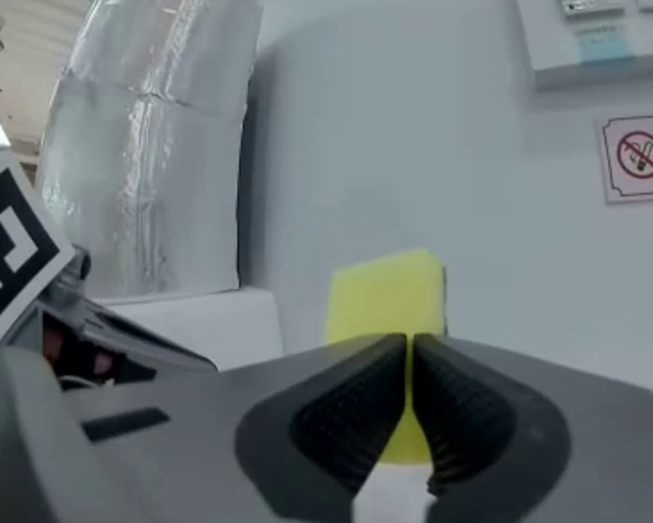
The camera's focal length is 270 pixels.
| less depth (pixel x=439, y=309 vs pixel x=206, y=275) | Pixel x=439, y=309 |
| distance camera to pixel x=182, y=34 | 42.2cm |
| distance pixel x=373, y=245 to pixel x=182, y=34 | 56.1cm |
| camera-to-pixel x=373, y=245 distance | 44.0cm |
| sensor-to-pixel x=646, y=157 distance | 16.1cm |
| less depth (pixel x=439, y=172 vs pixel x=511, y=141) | Pixel x=511, y=141 |
